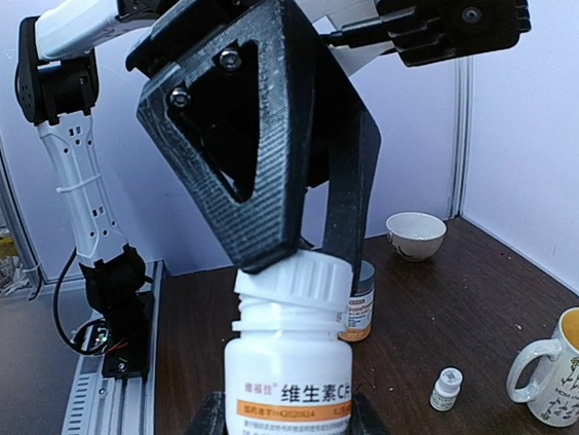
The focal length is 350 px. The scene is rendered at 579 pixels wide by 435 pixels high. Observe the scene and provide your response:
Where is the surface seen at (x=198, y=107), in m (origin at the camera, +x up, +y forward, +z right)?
(0.036, 0.106, -0.029)

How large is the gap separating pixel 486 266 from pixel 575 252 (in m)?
0.188

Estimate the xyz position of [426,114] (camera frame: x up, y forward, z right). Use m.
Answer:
(0.237, 0.738, 0.315)

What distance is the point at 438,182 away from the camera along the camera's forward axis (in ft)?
2.683

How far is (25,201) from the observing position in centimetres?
56.0

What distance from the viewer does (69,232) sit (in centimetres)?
61.1

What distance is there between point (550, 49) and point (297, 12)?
26.16 inches

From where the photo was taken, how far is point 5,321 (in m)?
0.503

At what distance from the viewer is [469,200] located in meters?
0.794

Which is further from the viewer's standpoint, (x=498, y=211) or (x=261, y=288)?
(x=498, y=211)

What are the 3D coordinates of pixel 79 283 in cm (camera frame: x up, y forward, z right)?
(-13.4, 62.3, -43.5)

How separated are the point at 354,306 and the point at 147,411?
11.62 inches

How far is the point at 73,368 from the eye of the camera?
415 millimetres

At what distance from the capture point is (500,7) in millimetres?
89

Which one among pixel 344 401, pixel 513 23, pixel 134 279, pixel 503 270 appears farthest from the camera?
pixel 503 270

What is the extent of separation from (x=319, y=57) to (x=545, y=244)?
0.692m

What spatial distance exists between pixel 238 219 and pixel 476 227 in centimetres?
79.0

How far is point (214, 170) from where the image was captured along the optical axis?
0.299ft

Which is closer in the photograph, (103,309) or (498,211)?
(103,309)

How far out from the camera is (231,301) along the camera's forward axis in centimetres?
56.7

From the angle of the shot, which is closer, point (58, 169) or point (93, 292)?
point (58, 169)

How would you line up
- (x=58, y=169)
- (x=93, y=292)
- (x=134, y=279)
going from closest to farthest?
1. (x=58, y=169)
2. (x=93, y=292)
3. (x=134, y=279)

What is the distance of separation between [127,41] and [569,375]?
791 millimetres
